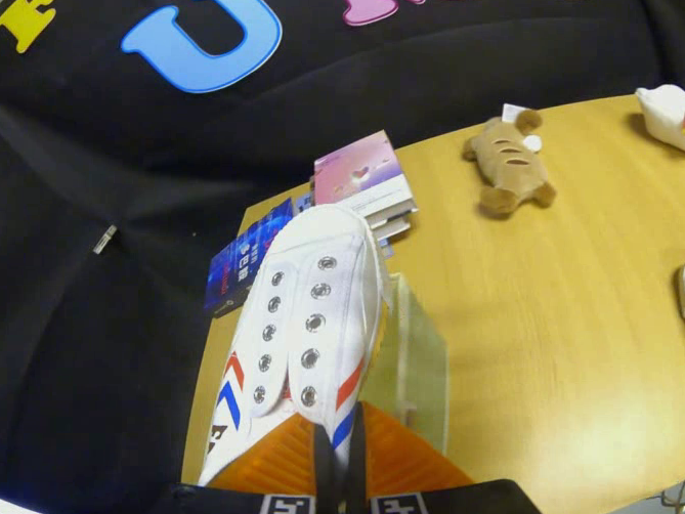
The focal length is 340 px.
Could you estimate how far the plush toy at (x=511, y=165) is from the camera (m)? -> 0.445
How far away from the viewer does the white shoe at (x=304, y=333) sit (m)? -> 0.146
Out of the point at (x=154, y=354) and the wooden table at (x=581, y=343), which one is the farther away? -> point at (x=154, y=354)
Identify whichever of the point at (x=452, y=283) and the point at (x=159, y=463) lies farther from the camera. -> point at (x=159, y=463)
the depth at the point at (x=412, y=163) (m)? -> 0.673
